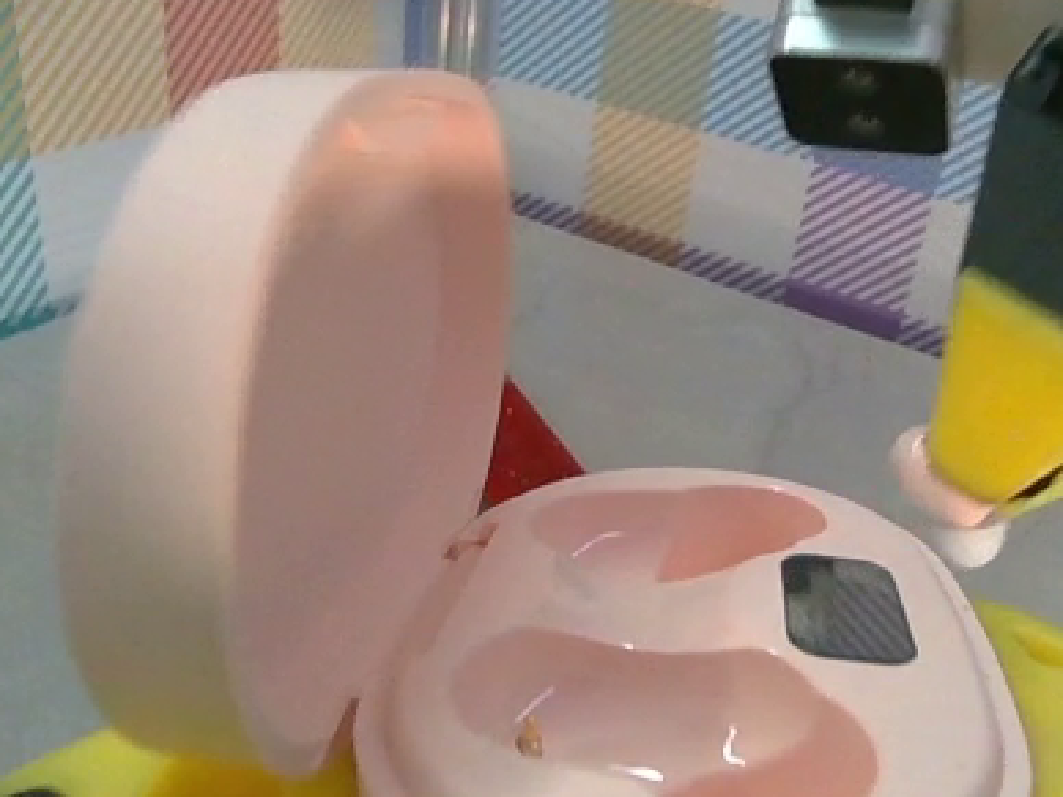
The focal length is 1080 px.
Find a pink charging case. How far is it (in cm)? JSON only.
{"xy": [680, 691], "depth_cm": 6.4}
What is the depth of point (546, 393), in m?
0.566
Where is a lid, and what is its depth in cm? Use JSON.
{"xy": [291, 349], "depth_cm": 6.4}
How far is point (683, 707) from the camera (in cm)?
6.3
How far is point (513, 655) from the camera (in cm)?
6.5
